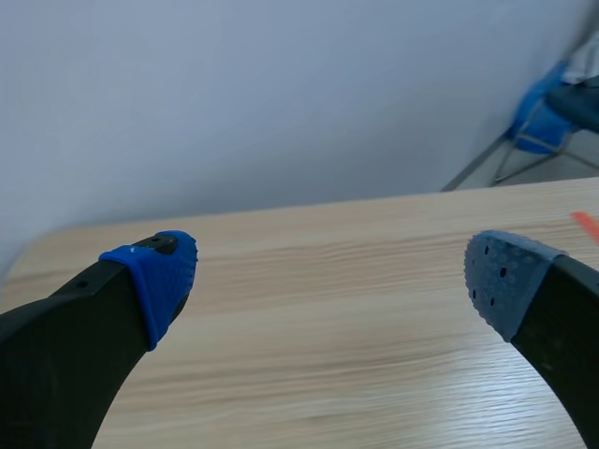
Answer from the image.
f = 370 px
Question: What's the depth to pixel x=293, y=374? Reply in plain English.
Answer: I'd estimate 304 millimeters.

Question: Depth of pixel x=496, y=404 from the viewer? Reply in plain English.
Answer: About 282 millimeters from the camera.

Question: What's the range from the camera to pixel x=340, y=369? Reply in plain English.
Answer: Close to 306 millimeters.

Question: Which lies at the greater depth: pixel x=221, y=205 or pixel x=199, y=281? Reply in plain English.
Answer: My answer is pixel x=221, y=205.

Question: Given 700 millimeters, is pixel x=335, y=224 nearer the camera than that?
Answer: yep

